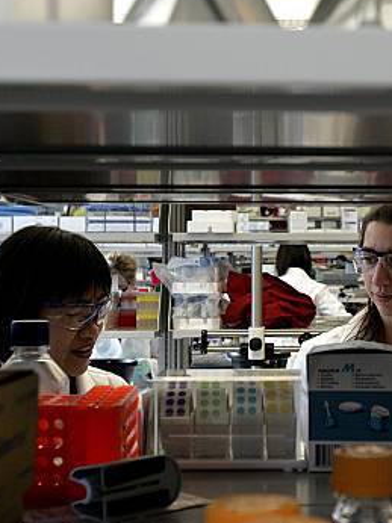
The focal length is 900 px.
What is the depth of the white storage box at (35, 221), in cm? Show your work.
Edge pixels: (13, 224), (57, 218)
True size ~ 16.7 cm
Size in pixels = sqrt((57 - 13)**2 + (224 - 218)**2) = 44 px
Distance = focal length * true size / size in pixels = 900 * 16.7 / 44 = 341.6 cm
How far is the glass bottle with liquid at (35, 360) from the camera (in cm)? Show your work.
Edge pixels: (39, 319), (39, 393)
True size ~ 8.2 cm
Size in pixels = 393 - 319 = 74 px
Distance = focal length * true size / size in pixels = 900 * 8.2 / 74 = 99.7 cm
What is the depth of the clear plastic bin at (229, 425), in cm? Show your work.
Edge pixels: (153, 414), (305, 414)
True size ~ 16.5 cm
Size in pixels = 305 - 153 = 152 px
Distance = focal length * true size / size in pixels = 900 * 16.5 / 152 = 97.7 cm
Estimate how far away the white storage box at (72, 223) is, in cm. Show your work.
Edge pixels: (59, 225), (86, 225)
True size ~ 10.3 cm
Size in pixels = 86 - 59 = 27 px
Distance = focal length * true size / size in pixels = 900 * 10.3 / 27 = 343.3 cm
